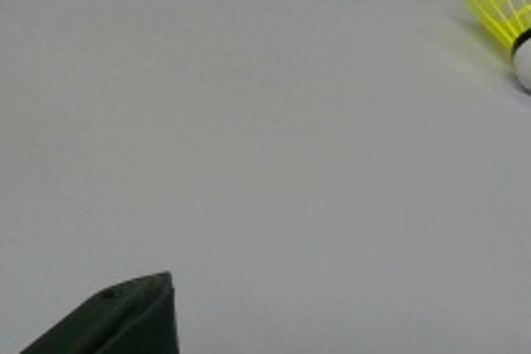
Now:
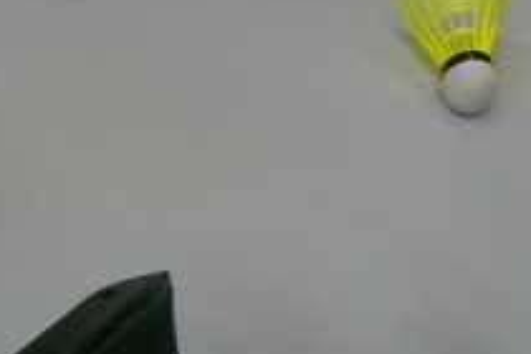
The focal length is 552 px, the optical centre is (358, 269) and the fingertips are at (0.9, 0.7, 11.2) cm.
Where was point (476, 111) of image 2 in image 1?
out of view
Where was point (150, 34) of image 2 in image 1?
[210, 25]
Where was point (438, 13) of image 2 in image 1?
out of view
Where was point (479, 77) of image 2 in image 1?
out of view
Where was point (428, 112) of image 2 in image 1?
[496, 92]
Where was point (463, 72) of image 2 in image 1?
out of view
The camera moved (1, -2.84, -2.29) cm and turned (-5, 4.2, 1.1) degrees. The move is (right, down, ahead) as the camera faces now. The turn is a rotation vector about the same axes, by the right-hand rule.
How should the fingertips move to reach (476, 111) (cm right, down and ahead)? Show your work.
In image 1: out of view, so can't triangulate
Estimated depth ≈ 27.9 cm
Right of the camera = (x − centre x) × depth / focal length = (476 − 358) × 27.9 / 552 = 6.0 cm
Down from the camera = (y − centre y) × depth / focal length = (111 − 269) × 27.9 / 552 = -8.0 cm
From the fingertips = (right, down, depth) − fingertips = (6.0, -8.0, 27.9) − (0.9, 0.7, 11.2) = (5.1, -8.7, 16.7) cm
Between the fingers? no
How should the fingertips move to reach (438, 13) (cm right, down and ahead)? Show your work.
In image 1: out of view, so can't triangulate
Estimated depth ≈ 28.0 cm
Right of the camera = (x − centre x) × depth / focal length = (438 − 358) × 28.0 / 552 = 4.1 cm
Down from the camera = (y − centre y) × depth / focal length = (13 − 269) × 28.0 / 552 = -13.0 cm
From the fingertips = (right, down, depth) − fingertips = (4.1, -13.0, 28.0) − (0.9, 0.7, 11.2) = (3.2, -13.7, 16.8) cm
Between the fingers? no
